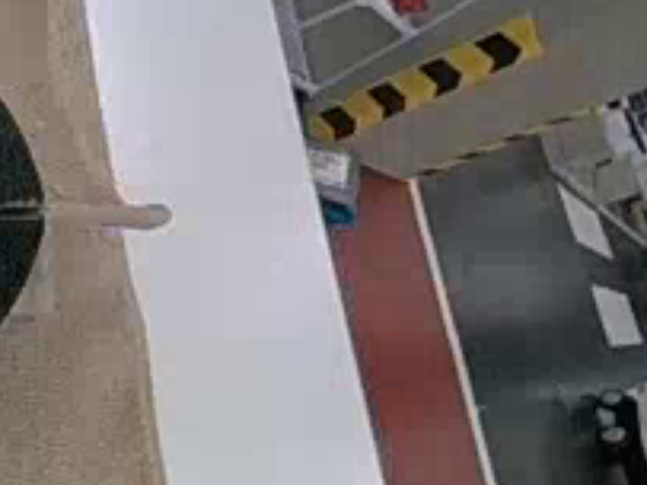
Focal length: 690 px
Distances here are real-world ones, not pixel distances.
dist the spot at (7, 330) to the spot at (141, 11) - 22.7 centimetres.
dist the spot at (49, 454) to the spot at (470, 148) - 266.3 centimetres.
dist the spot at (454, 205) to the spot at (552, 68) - 150.4 centimetres.
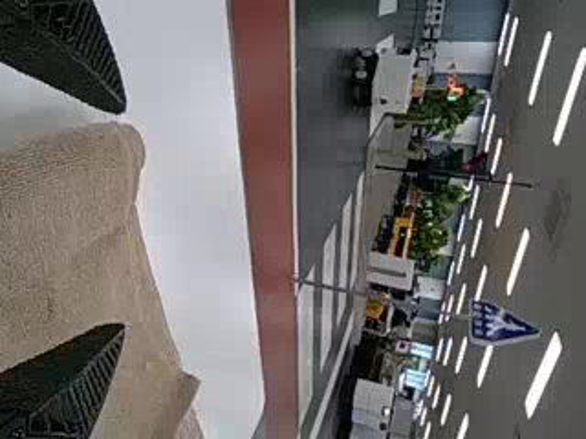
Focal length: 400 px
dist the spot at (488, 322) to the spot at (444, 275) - 959.6 centimetres.
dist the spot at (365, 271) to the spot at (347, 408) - 266.7 centimetres.
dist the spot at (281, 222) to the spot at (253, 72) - 129.1 centimetres.
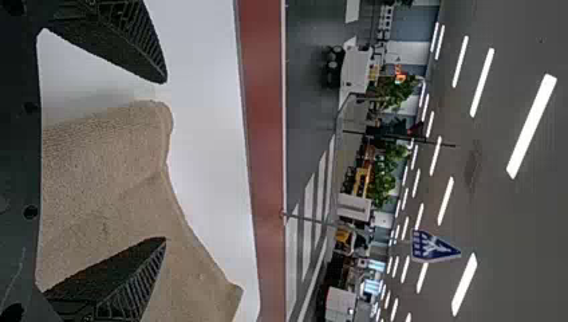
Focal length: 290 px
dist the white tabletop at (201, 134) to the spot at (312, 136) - 434.2 centimetres.
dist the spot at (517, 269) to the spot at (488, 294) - 79.3 centimetres.
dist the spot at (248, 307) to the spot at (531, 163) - 386.7 centimetres.
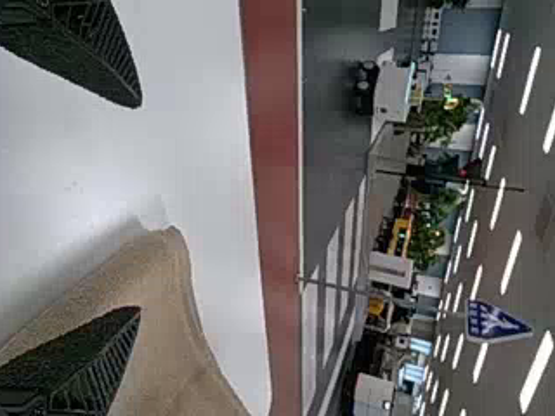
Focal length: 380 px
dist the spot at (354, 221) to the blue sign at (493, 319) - 325.1 centimetres.
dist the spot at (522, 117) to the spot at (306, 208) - 588.8 centimetres.
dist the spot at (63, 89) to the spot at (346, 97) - 454.7 centimetres.
